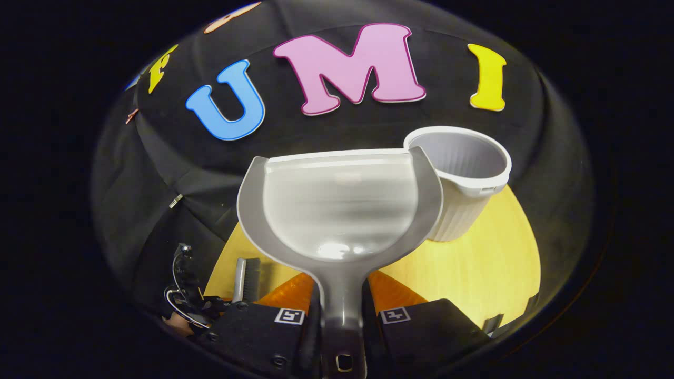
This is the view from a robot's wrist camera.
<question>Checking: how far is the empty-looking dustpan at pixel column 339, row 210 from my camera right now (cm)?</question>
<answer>16.7 centimetres</answer>
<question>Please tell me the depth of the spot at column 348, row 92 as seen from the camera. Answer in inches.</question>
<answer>12.8 inches</answer>
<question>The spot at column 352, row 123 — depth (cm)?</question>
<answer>39.7 centimetres</answer>
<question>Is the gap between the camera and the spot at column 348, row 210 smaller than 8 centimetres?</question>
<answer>No</answer>
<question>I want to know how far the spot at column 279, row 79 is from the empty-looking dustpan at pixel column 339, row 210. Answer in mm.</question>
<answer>369 millimetres</answer>
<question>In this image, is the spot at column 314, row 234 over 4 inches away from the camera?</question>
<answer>Yes</answer>
